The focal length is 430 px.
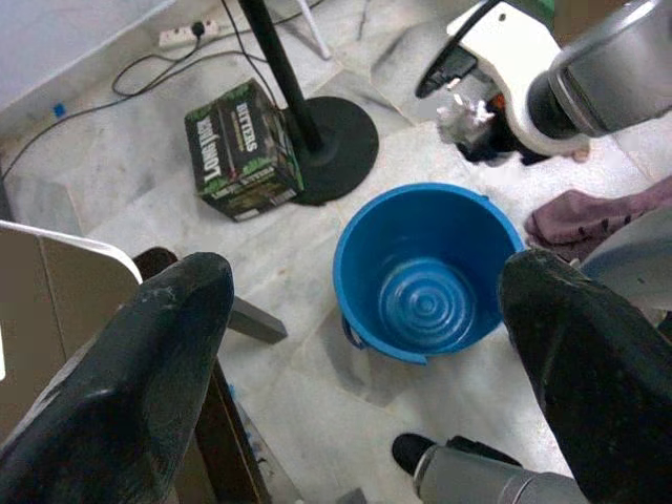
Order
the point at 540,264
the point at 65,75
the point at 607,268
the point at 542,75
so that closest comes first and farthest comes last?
the point at 540,264 → the point at 542,75 → the point at 607,268 → the point at 65,75

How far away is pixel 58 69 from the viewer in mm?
1117

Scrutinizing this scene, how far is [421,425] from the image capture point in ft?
2.452

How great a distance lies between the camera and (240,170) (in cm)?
82.6

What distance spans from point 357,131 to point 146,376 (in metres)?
0.940

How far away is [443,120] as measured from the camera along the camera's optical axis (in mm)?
337

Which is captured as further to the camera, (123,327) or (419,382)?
(419,382)

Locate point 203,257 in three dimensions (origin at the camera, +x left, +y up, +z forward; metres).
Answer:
(0.029, -0.001, 0.091)

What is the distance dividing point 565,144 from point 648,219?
130mm

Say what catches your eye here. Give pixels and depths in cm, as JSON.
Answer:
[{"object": "paper", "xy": [458, 118], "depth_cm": 32.0}]

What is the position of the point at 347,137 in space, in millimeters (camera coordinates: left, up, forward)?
(-18, 261, 953)

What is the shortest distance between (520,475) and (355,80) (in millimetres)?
921

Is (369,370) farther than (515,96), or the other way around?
(369,370)

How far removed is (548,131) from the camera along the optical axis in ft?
0.888

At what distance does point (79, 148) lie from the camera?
110.1 centimetres

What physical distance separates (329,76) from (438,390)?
760 mm

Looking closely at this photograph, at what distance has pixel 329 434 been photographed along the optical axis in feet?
2.531

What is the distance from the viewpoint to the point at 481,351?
2.539 ft
